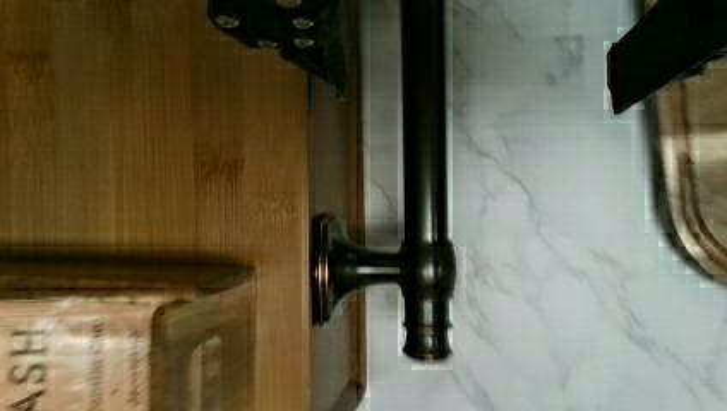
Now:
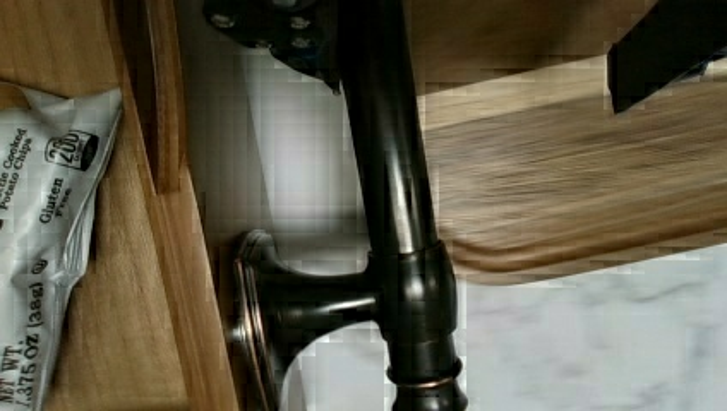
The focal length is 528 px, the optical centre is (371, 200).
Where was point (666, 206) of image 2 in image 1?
out of view
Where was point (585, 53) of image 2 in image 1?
out of view
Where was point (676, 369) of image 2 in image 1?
out of view
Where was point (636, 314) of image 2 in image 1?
out of view
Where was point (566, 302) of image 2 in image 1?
out of view
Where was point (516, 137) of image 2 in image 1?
out of view
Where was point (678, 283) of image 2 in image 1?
out of view
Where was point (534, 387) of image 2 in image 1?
out of view
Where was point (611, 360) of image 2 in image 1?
out of view
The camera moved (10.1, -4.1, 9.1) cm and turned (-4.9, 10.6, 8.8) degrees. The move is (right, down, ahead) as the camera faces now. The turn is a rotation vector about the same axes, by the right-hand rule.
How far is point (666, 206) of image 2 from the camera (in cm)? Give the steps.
Same point in image 1: out of view, so can't triangulate
Depth ≈ 23.0 cm
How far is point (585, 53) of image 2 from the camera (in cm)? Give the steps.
Same point in image 1: out of view, so can't triangulate
Depth ≈ 22.1 cm
